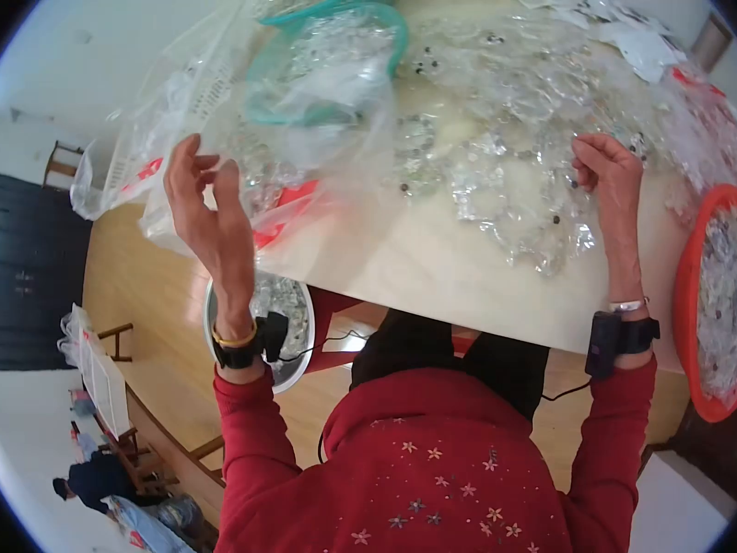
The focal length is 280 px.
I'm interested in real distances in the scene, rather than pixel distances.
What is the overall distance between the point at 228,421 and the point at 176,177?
27.5 centimetres

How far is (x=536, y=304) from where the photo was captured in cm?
27.7

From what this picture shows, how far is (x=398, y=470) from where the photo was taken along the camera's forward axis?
227mm

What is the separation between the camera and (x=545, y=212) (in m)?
0.265

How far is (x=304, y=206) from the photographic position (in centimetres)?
30.0

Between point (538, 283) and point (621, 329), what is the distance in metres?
0.113

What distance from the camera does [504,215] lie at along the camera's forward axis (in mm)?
279

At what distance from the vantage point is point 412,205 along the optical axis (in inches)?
12.75

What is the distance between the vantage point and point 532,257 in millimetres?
276

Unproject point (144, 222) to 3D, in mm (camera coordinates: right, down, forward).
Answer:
(-261, -62, 249)

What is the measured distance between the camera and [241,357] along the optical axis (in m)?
0.286

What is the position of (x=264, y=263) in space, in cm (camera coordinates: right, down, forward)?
(-14.5, -1.8, 37.8)

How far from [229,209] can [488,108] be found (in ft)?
1.012

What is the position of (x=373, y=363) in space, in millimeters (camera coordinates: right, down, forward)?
(9, 171, 541)

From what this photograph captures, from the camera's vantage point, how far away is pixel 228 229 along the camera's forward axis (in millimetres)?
202

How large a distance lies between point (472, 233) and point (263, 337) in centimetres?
26.6

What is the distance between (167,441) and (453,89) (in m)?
1.639
